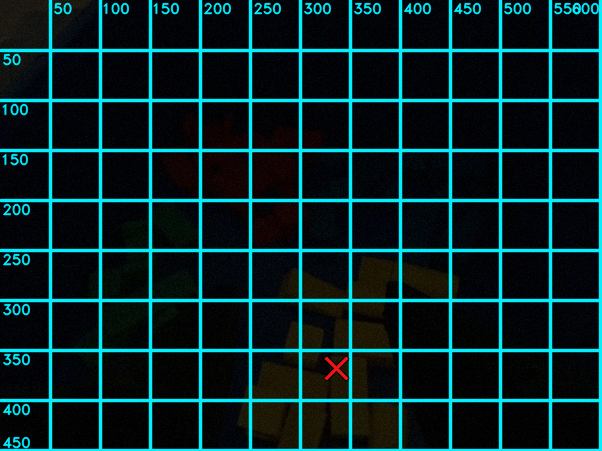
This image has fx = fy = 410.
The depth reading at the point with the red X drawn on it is 338 mm.
